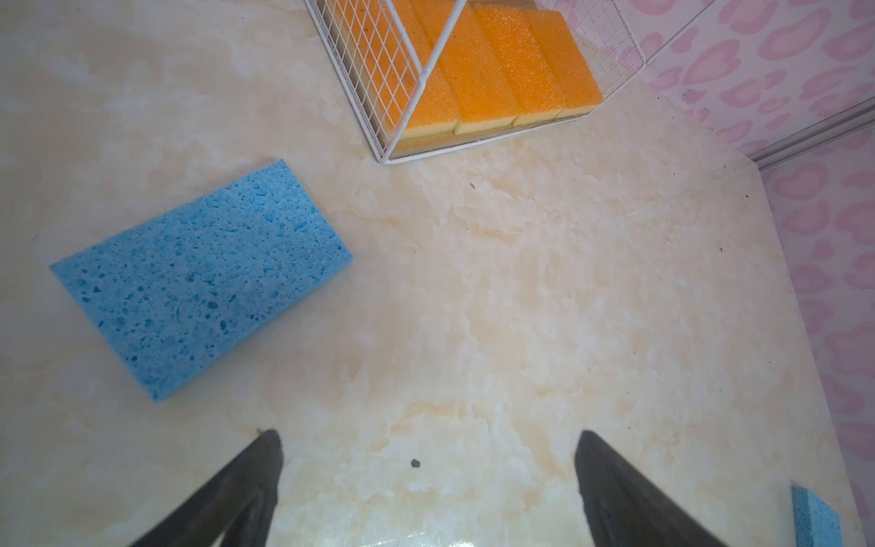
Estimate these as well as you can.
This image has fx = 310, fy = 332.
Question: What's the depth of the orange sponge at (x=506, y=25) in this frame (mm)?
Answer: 312

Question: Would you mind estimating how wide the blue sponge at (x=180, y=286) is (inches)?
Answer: 3.0

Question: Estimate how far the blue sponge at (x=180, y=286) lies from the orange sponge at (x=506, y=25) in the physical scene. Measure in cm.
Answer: 35.4

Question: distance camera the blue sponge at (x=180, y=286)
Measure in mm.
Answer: 160

